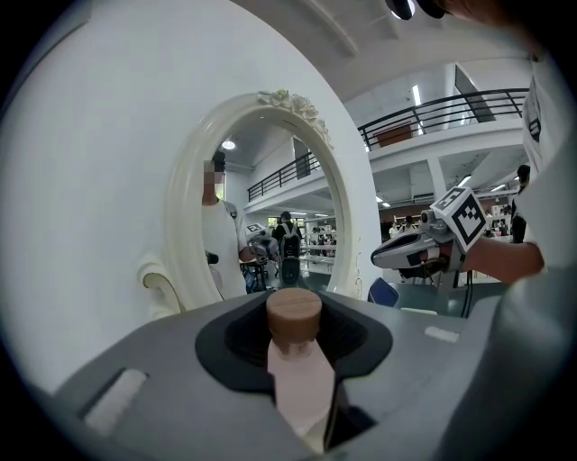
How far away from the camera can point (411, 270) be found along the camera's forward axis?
179 mm

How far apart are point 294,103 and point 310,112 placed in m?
0.07

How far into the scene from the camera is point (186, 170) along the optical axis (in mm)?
141

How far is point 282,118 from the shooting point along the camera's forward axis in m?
0.30

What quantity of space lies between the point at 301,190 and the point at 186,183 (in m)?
3.80

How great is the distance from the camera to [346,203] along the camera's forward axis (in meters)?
0.47

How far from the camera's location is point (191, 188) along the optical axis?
14.6cm

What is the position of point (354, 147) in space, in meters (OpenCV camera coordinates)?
(0.395, -0.501, 0.714)

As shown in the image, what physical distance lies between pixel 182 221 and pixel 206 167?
0.08 m

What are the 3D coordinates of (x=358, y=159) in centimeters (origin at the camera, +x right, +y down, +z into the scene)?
(41.4, -42.2, 72.6)

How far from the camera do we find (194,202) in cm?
14.9

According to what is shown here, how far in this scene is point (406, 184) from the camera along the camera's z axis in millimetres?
2998

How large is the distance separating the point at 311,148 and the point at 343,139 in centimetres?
27.3

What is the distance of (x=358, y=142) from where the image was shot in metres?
0.84

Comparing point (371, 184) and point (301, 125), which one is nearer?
point (301, 125)

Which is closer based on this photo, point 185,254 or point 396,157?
point 185,254

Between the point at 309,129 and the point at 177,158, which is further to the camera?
the point at 309,129

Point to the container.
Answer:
(296, 364)
